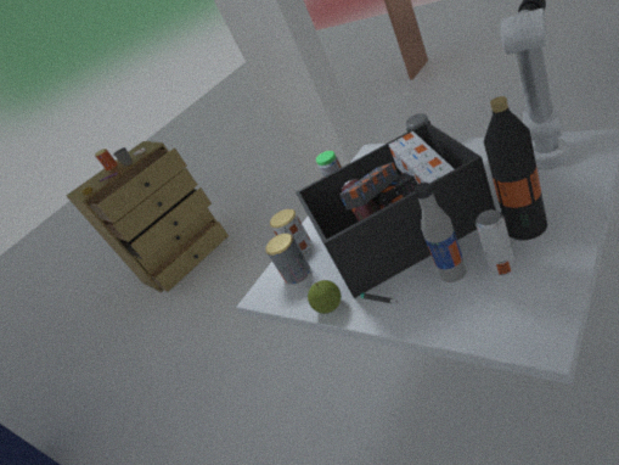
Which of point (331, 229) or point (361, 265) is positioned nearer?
point (361, 265)

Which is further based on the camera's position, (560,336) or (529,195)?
(529,195)

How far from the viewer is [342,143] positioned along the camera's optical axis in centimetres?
272.7

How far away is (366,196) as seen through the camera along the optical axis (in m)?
1.064

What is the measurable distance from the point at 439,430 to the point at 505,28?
1.282m

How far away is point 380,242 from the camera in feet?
3.440

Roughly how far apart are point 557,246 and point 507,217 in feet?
0.375

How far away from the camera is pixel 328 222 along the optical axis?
128.9 centimetres

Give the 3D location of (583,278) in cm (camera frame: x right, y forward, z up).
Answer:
(51.0, 87.5, -8.5)

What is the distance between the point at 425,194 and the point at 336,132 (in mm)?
1844

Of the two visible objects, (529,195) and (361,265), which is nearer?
(529,195)

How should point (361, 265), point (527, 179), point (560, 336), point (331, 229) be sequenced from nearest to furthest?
1. point (560, 336)
2. point (527, 179)
3. point (361, 265)
4. point (331, 229)

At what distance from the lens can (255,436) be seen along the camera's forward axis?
1.971 metres

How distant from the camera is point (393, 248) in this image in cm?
106.5

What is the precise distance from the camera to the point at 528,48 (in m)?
0.967

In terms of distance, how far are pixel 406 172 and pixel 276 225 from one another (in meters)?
0.356

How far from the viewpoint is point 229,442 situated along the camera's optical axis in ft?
6.585

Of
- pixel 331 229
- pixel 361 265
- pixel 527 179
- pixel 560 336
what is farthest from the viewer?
pixel 331 229

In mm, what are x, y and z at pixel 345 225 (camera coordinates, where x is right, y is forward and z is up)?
(99, 1308, 18)

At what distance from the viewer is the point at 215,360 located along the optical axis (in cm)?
241.1

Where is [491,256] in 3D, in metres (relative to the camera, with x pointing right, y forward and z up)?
(0.359, 0.940, -0.046)

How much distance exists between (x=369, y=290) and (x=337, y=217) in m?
0.258

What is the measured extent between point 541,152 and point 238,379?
5.381ft
